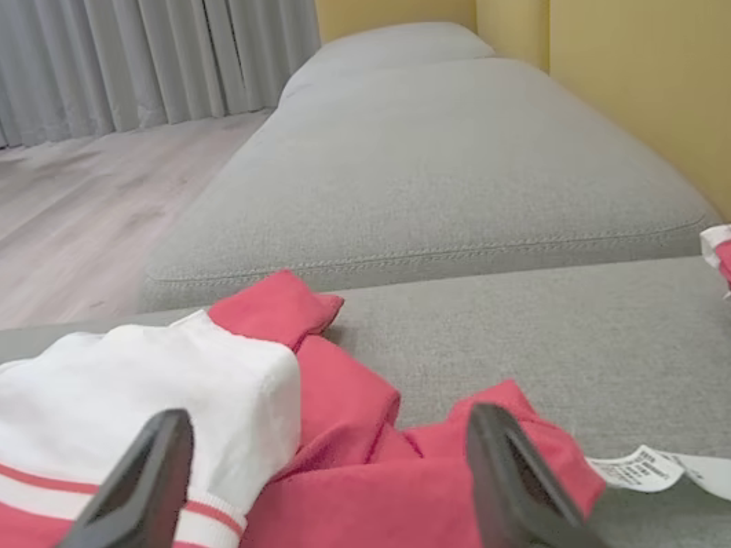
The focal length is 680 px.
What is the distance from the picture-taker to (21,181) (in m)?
2.890

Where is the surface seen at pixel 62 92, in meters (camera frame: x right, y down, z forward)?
(-1.631, -0.969, 3.708)

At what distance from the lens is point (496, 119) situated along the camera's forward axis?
88.8 centimetres

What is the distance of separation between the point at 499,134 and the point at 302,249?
1.035 ft

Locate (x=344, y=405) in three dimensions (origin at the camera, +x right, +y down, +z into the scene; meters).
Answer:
(-0.007, 0.045, 0.230)

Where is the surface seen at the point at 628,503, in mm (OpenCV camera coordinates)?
(88, 77, 224)

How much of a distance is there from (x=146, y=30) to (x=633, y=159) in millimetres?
3391

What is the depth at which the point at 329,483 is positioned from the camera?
0.197m

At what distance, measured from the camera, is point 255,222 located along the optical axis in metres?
0.669

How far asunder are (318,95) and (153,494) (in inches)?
49.51

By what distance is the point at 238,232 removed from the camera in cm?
66.2

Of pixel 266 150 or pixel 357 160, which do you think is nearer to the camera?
pixel 357 160

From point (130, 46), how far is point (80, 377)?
3.758 m

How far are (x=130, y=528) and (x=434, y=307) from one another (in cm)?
32.1

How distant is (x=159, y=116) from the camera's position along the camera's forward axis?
147.61 inches

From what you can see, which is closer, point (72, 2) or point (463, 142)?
point (463, 142)

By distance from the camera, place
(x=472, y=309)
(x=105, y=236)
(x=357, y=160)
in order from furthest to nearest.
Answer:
(x=105, y=236) > (x=357, y=160) > (x=472, y=309)

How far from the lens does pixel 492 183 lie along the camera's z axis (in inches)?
26.27

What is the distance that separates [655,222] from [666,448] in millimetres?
393

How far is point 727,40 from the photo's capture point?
2.227 ft

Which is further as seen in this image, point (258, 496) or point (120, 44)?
point (120, 44)

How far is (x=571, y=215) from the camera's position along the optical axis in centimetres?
60.9

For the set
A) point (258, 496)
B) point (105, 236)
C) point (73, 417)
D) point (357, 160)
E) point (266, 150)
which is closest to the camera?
point (258, 496)
